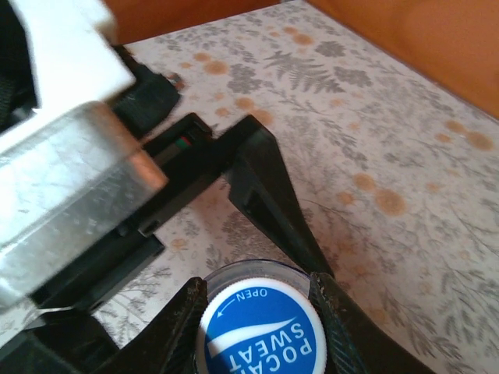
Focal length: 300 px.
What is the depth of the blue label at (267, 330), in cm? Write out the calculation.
Actual size ≈ 2.5 cm
Edges: (206, 330), (313, 330)
Apparent size = 313 − 206 = 107 px
Depth = focal length × actual size ÷ apparent size = 300 × 2.5 ÷ 107 = 7.0 cm
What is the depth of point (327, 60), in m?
0.557
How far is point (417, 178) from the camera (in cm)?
39.9
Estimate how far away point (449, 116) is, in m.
0.479
